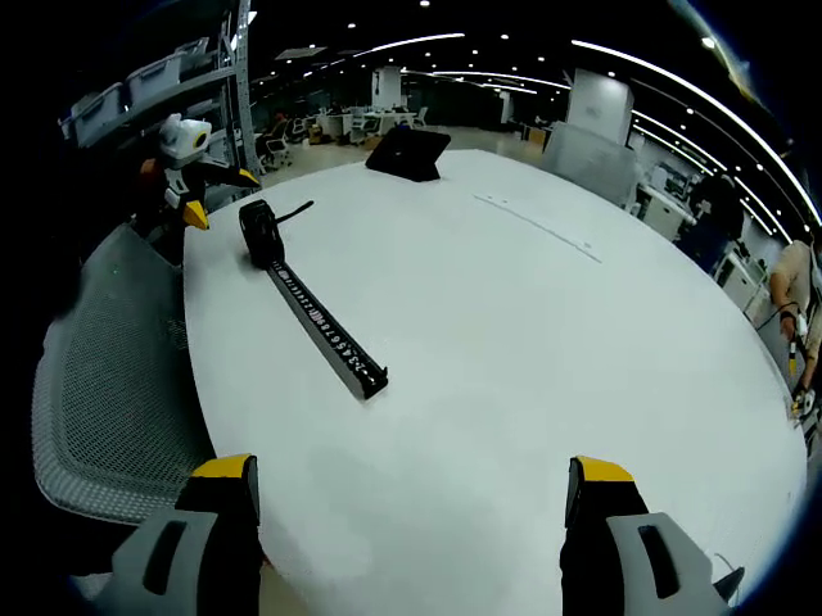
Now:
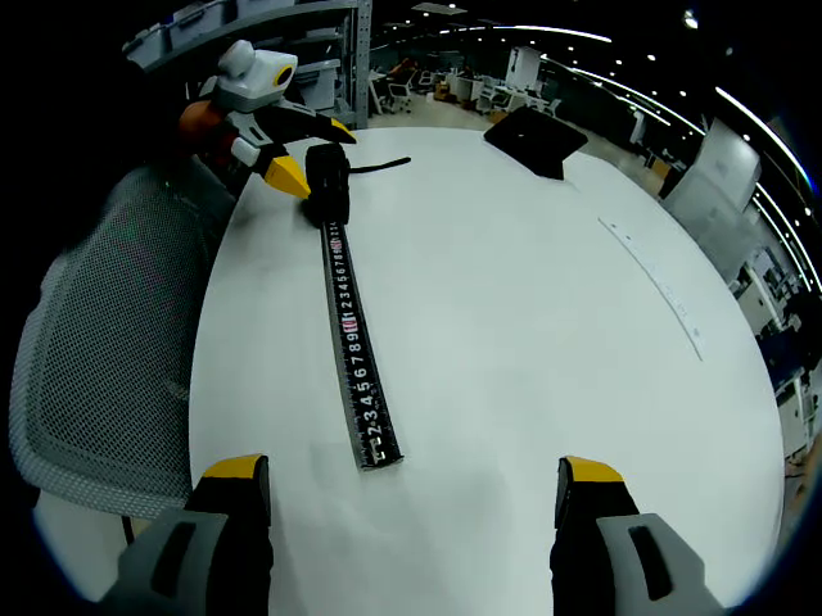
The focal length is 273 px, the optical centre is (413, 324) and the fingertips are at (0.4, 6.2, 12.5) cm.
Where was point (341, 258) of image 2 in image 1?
[291, 281]
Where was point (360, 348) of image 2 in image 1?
[346, 345]
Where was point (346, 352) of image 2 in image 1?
[336, 350]
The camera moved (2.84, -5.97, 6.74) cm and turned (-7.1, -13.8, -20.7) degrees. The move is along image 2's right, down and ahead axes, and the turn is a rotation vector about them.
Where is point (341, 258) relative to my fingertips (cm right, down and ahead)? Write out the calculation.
Same point in image 1: (291, 281)
Lens distortion: too large to triangulate
Depth by eye ~ 24.0 cm
Right of the camera ~ -6.7 cm
Down from the camera ~ -6.1 cm
From the fingertips = (right, down, depth) - fingertips = (-6.7, -6.1, 24.0) - (0.4, 6.2, 12.5) = (-7.1, -12.3, 11.5) cm
Would the fingertips close on that exact spot? no
